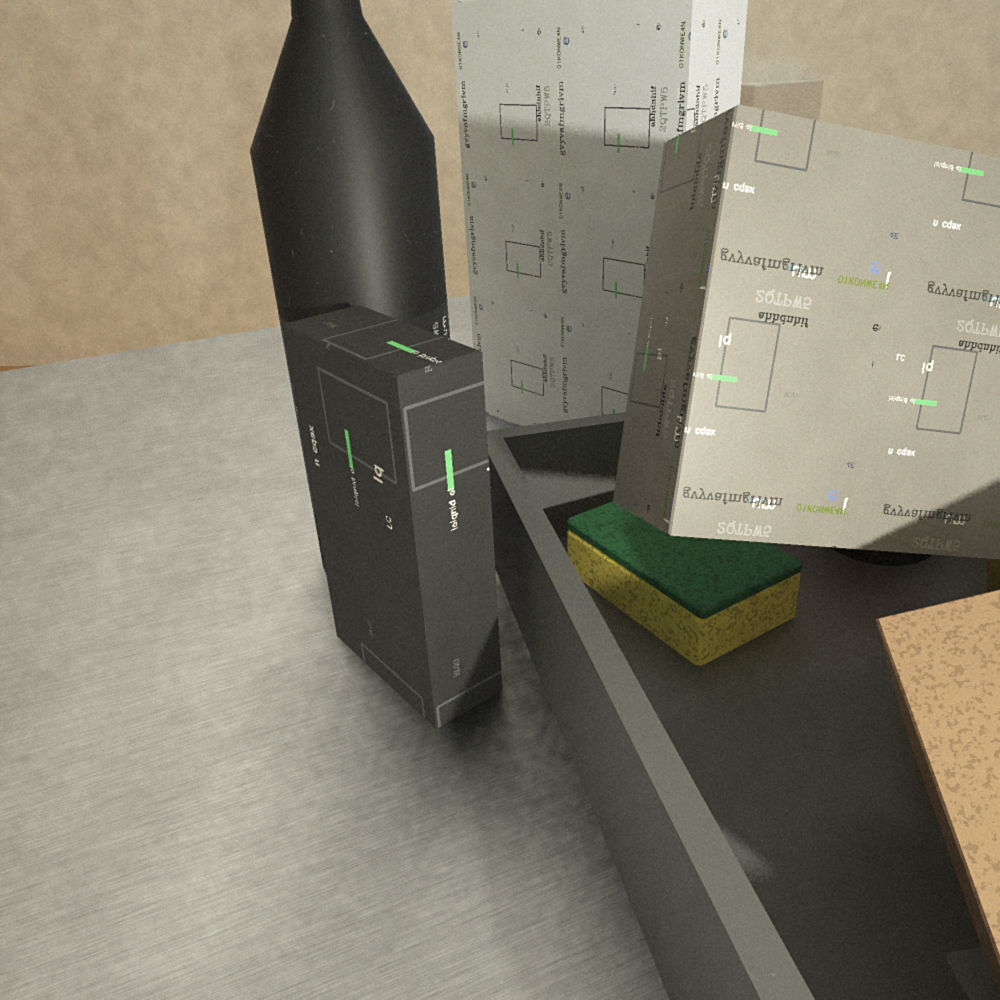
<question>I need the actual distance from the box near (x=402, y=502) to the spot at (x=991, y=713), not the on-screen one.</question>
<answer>The box near (x=402, y=502) and the spot at (x=991, y=713) are 21.1 cm apart.</answer>
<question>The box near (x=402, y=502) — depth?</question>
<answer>The image puts the box near (x=402, y=502) at a depth of 34.0 cm.</answer>
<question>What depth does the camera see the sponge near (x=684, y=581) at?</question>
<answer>The sponge near (x=684, y=581) appears at a camera distance of 41.9 cm.</answer>
